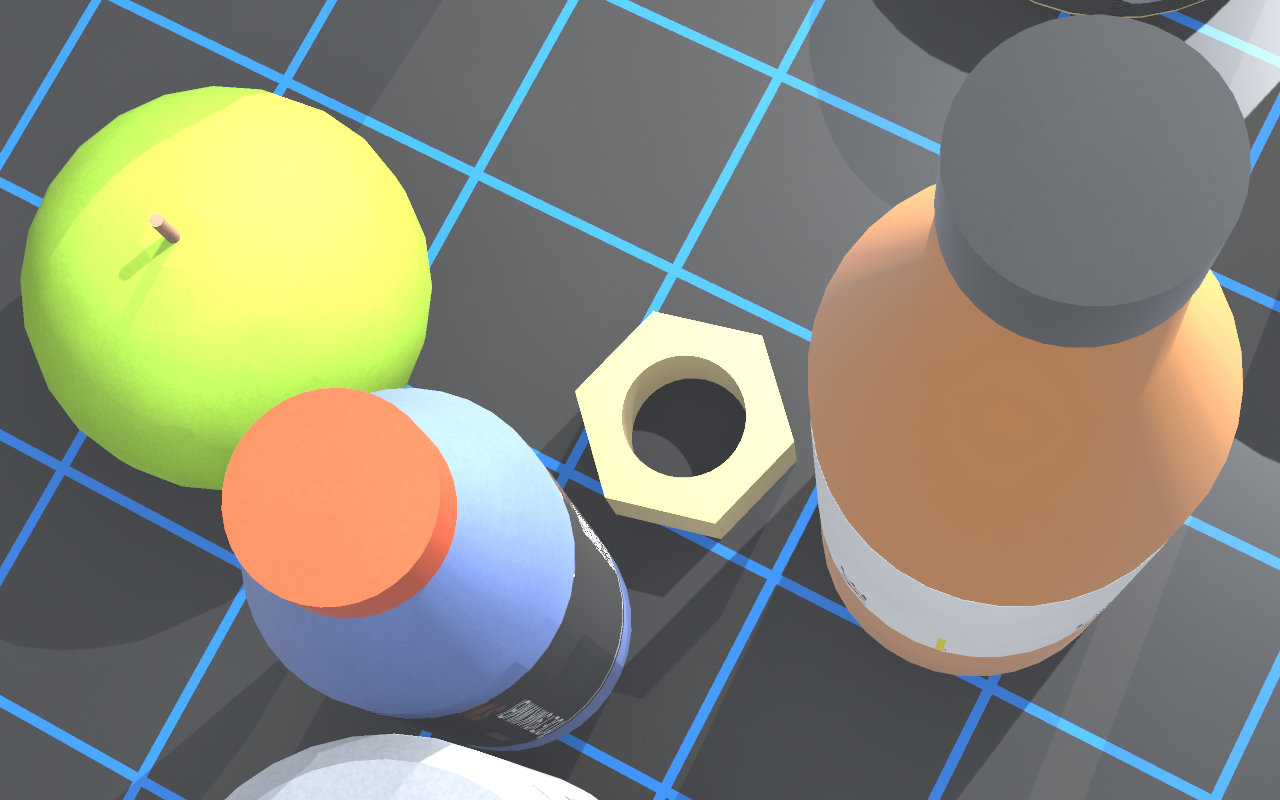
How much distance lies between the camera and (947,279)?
0.237m

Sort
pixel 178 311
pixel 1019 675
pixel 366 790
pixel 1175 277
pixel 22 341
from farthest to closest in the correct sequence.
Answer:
pixel 22 341 > pixel 1019 675 > pixel 178 311 > pixel 366 790 > pixel 1175 277

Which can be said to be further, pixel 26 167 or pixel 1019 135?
pixel 26 167

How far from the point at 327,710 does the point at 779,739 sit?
9.2 centimetres

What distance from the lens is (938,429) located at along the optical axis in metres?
0.273

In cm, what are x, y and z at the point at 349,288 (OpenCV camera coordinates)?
(-5.3, -2.0, 39.8)

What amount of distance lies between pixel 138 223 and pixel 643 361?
10.2cm

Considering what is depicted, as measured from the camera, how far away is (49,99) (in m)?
0.478

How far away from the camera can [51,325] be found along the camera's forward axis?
40.1 centimetres

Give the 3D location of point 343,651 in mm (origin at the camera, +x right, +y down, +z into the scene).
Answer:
(-43, 37, 319)

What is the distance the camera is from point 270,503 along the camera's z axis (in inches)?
11.60

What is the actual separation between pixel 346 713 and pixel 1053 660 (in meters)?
0.142

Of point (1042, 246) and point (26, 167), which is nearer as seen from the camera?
point (1042, 246)

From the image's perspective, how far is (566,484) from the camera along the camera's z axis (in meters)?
0.448

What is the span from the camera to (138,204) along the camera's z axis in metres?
0.394

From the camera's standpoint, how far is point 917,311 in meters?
0.265

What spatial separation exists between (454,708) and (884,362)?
0.335ft
